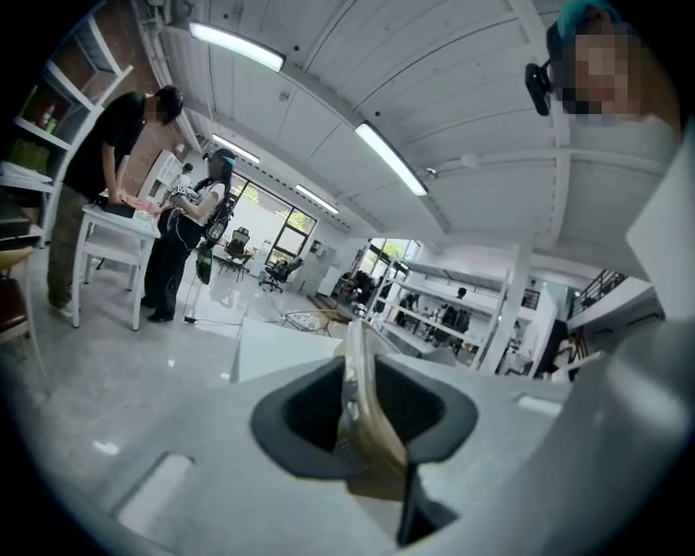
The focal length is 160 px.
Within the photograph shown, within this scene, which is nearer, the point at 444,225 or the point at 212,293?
the point at 212,293

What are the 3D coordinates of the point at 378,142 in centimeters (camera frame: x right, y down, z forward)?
(26.4, -145.1, 146.5)

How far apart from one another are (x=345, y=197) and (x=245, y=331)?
3662 mm

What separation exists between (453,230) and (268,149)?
4.066m

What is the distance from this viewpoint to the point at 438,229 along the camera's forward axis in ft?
10.510

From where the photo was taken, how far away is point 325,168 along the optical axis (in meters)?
2.927

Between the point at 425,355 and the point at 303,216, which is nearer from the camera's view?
the point at 425,355

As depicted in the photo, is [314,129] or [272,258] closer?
[314,129]

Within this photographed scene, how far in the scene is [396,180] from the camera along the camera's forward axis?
8.161ft

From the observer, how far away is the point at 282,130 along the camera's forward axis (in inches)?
83.85

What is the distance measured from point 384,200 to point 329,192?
127.7cm

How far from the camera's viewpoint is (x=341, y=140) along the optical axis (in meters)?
2.051

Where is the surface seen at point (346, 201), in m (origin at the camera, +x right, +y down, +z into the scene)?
(-0.169, -1.854, 3.791)

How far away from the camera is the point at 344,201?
3.771 meters

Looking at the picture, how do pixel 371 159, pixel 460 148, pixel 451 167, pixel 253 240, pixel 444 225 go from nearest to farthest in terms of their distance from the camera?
pixel 460 148, pixel 451 167, pixel 371 159, pixel 444 225, pixel 253 240

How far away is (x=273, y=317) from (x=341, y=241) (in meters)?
3.484

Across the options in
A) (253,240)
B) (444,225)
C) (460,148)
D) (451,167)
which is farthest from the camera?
(253,240)

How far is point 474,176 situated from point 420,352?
2.381m

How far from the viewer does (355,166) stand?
2549 mm

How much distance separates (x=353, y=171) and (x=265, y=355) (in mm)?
3154

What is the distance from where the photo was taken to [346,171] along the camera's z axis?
2.767 meters

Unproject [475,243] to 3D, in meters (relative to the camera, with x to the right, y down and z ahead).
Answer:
(2.265, -0.624, 2.628)

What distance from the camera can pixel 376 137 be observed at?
140.2 cm
